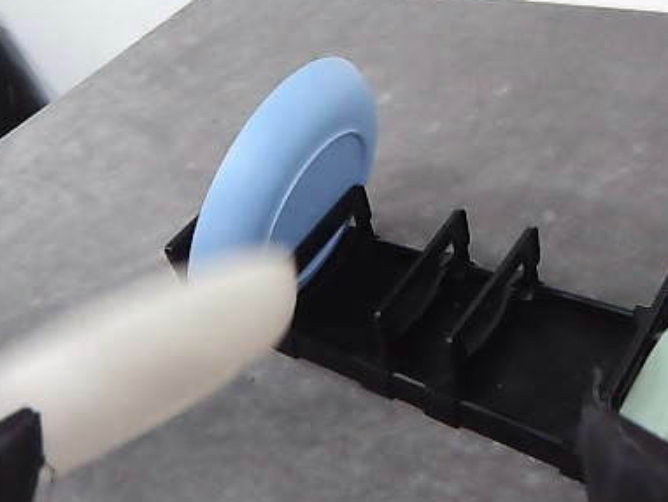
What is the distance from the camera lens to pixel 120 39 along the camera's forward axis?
1.451m

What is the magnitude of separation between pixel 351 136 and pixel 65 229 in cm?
37.7

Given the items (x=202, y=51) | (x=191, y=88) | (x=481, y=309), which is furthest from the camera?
(x=202, y=51)

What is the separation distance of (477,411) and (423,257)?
0.101 m

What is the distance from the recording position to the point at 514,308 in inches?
21.15

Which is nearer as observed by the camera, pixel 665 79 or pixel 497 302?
pixel 497 302

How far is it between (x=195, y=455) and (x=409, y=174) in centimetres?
30.5

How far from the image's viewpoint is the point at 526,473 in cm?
46.2

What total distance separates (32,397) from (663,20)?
25.87 inches

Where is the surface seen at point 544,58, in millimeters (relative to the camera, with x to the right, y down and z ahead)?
(201, -184, 764)

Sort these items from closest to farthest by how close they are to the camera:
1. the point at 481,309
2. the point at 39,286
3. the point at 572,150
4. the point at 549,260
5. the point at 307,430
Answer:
the point at 481,309, the point at 307,430, the point at 549,260, the point at 572,150, the point at 39,286

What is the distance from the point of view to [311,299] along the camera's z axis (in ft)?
1.900

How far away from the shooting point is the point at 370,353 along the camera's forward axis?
539 mm

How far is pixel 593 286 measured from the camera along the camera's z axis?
21.61 inches

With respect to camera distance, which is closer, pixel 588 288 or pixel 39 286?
pixel 588 288

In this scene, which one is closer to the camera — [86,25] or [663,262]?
[663,262]

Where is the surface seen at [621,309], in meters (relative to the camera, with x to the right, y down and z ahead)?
(0.180, 0.037, 0.504)

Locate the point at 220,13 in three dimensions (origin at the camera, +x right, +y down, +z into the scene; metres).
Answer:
(-0.152, -0.317, 1.051)

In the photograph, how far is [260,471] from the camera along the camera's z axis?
0.509 meters

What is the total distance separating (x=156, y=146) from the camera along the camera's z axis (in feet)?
2.770

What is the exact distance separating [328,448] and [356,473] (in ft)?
0.089

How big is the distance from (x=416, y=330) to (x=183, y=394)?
19.1 centimetres

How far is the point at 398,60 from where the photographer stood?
83.6 cm
